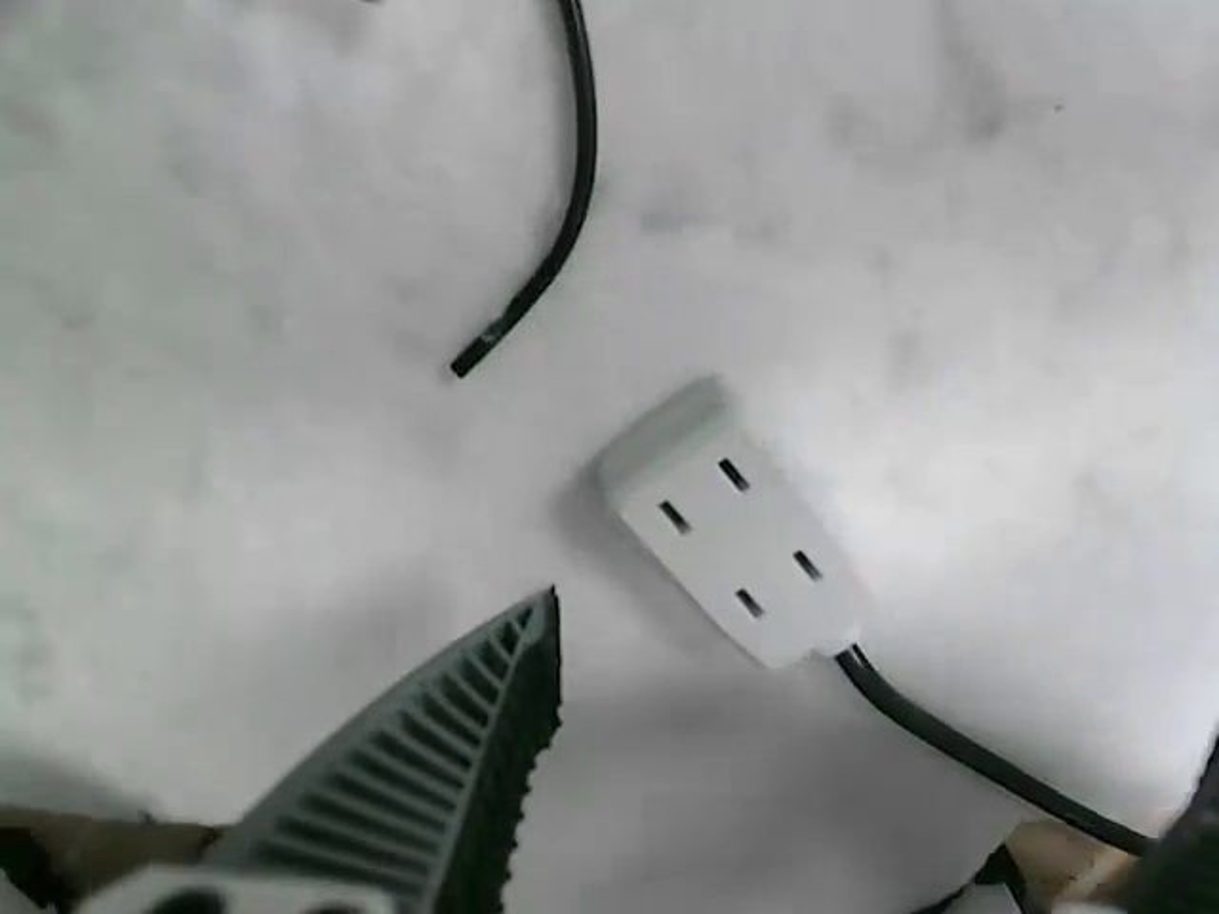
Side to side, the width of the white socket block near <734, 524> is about 2.8 centimetres.
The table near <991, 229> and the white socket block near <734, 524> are 6.6 centimetres apart.
